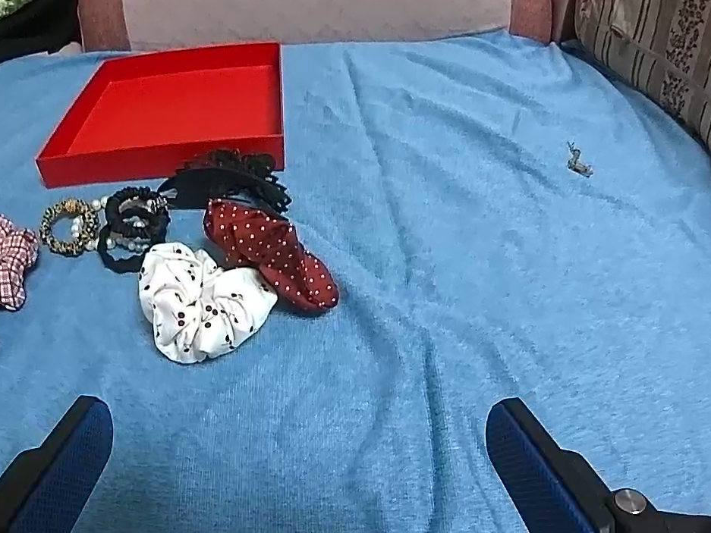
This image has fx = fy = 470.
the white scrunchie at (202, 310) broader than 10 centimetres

No

